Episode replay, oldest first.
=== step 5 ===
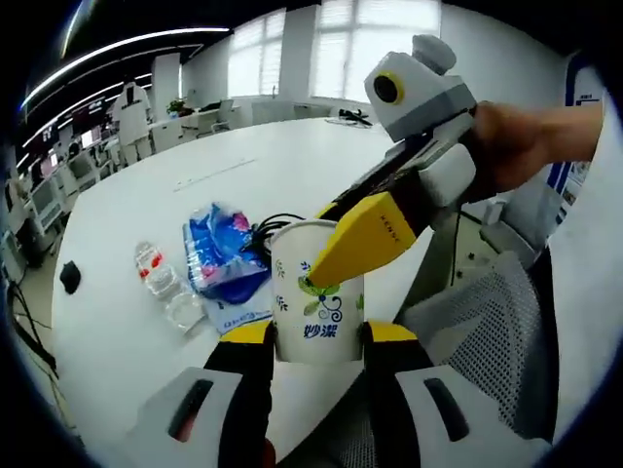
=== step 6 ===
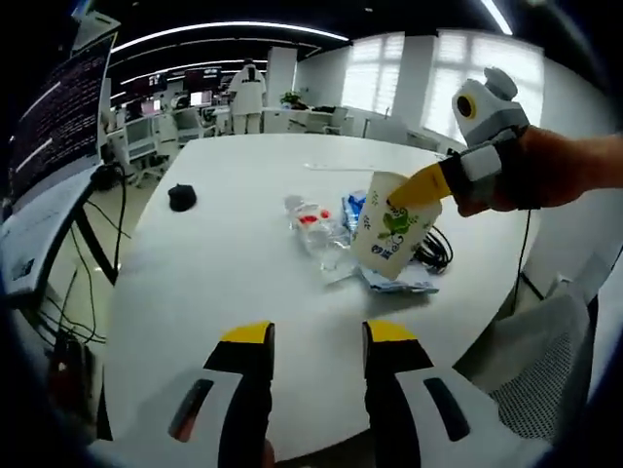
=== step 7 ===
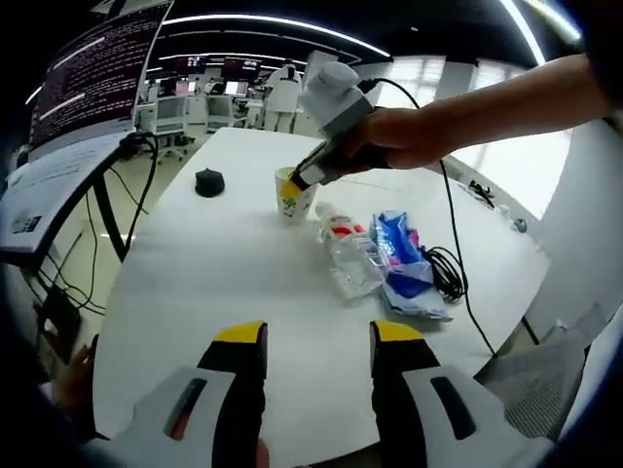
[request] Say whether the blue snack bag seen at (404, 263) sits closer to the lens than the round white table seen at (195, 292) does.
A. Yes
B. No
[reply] B.
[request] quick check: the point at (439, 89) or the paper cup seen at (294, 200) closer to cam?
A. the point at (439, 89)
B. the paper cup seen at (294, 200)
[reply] B.
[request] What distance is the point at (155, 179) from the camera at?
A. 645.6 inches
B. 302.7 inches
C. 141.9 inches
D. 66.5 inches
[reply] D.
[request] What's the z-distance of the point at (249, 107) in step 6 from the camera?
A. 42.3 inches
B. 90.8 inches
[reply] B.
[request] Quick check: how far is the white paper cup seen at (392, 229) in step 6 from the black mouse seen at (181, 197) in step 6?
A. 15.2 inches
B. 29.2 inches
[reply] A.
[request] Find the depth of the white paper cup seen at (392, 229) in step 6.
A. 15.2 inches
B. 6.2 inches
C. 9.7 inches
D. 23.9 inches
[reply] B.
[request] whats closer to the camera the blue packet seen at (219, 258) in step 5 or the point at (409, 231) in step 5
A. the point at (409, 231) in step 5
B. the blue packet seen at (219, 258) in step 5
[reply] A.
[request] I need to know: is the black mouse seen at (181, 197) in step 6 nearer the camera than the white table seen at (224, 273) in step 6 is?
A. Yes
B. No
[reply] B.
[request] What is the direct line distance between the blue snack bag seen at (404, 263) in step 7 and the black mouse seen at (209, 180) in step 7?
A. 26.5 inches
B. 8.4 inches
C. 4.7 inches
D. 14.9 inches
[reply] D.
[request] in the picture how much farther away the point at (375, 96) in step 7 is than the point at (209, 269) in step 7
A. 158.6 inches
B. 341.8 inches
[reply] A.
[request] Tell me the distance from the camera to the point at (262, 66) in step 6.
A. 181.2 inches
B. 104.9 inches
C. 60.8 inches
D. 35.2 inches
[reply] A.
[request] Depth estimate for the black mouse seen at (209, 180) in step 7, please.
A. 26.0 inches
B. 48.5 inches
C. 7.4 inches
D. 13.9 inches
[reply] D.
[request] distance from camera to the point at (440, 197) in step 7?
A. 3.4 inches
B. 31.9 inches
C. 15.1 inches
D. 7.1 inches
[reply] B.
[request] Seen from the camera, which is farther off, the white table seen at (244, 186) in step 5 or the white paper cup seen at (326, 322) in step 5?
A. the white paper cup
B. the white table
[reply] B.
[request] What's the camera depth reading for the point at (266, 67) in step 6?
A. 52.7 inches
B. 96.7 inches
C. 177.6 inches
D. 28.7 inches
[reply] C.
